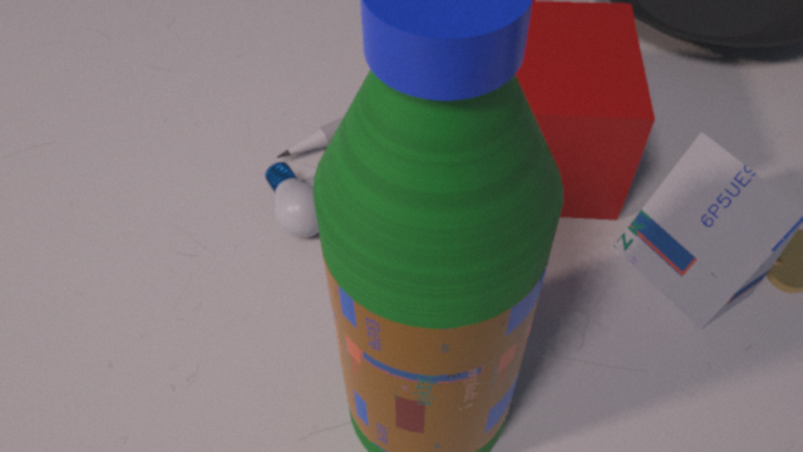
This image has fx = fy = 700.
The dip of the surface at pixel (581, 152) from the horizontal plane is 90°.
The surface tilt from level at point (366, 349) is 90°.
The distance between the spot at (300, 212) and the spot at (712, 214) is 15.9 cm.
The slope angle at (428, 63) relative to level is 90°.
